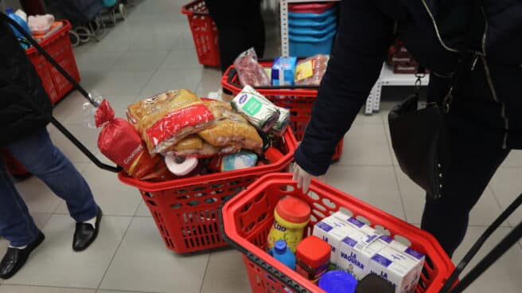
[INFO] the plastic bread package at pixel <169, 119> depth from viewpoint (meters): 1.44
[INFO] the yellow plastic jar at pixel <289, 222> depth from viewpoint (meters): 1.31
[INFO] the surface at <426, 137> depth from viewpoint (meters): 1.05
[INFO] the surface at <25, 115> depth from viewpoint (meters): 1.42
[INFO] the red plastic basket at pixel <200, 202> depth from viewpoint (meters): 1.53
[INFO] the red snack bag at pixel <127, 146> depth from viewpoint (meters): 1.43
